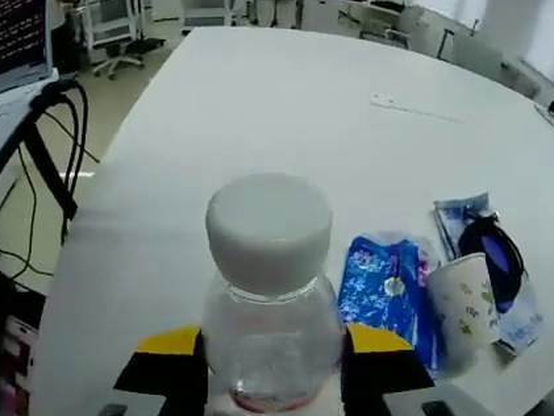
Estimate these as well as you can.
So how far away from us is the blue packet at (386, 294) in this picture?
I'd say 23.1 centimeters.

Which one is deeper in the image, pixel (87, 65) or the paper cup at (466, 306)?
It's pixel (87, 65).

camera to pixel (78, 223) distance pls
26.2 centimeters from the camera.

If I'm looking through this camera, how far away is pixel (259, 16)?
Approximately 230.1 centimeters.

How do pixel (211, 53) and pixel (249, 327) compare, which is closer to the camera?
Pixel (249, 327) is closer to the camera.

Distance of pixel (217, 16) from camera < 100 centimeters? True or false?
false

please estimate depth for pixel (480, 37)
It's 205.3 centimeters away.

How far does the blue packet at (386, 294) sit from the paper cup at (466, 306)?
It's about 7.6 centimeters.

